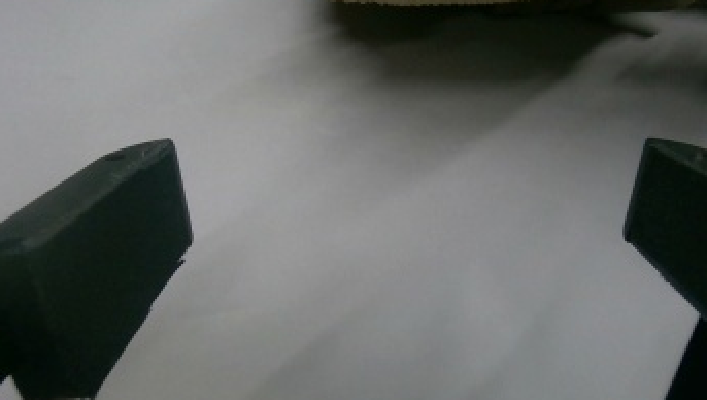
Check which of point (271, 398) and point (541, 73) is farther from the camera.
Point (541, 73).
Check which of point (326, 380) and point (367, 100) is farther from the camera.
Point (367, 100).
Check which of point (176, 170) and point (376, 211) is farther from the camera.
Point (376, 211).
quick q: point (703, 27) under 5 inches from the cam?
No.
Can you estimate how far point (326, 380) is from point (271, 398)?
About 0.6 inches.
